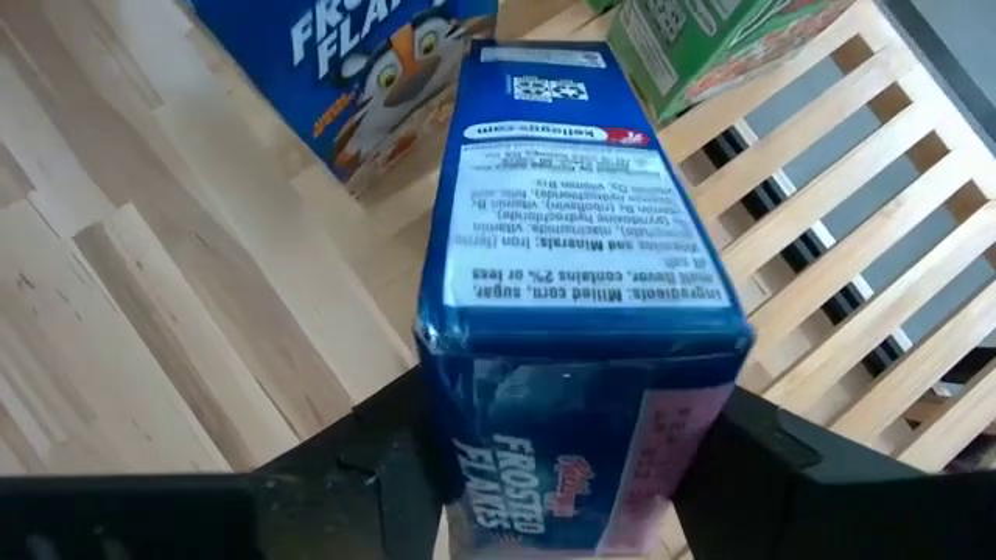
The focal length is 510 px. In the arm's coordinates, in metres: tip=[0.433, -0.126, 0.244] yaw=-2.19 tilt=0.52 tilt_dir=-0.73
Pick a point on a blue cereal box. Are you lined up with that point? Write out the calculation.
Blue cereal box: pixel (582, 329)
Where the gripper would land: (557, 366)
Offset right in the image ≈ -0.004 m
Offset up in the image ≈ 0.006 m
Image right, in the arm's axes = (cos(yaw), sin(yaw)) = (cos(-2.19), sin(-2.19)) = (-0.580, -0.814)
Image up, in the arm's axes = (-sin(yaw), cos(yaw)) = (0.814, -0.580)
Move = offset right × image right + offset up × image up = -0.004 × (-0.580, -0.814) + 0.006 × (0.814, -0.580) = (0.007, 0.000) m
Goal = tip + move = (0.433, -0.126) + (0.007, 0.000) = (0.440, -0.126) m
Distance to move = √(0.007² + 0.000²) = 0.007 m
Lined up (within 0.02 m)? 0.007 < 0.02, so yes
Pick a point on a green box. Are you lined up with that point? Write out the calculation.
Green box: pixel (693, 45)
Where the gripper would land: (557, 366)
Offset right in the image ≈ 0.052 m
Offset up in the image ≈ 0.103 m
Image right, in the arm's axes = (cos(yaw), sin(yaw)) = (cos(-2.19), sin(-2.19)) = (-0.580, -0.814)
Image up, in the arm's axes = (-sin(yaw), cos(yaw)) = (0.814, -0.580)
Move = offset right × image right + offset up × image up = 0.052 × (-0.580, -0.814) + 0.103 × (0.814, -0.580) = (0.054, -0.102) m
Goal = tip + move = (0.433, -0.126) + (0.054, -0.102) = (0.487, -0.228) m
Distance to move = √(0.054² + (-0.102)²) = 0.115 m
Lined up (within 0.02 m)? 0.115 ≥ 0.02, so no
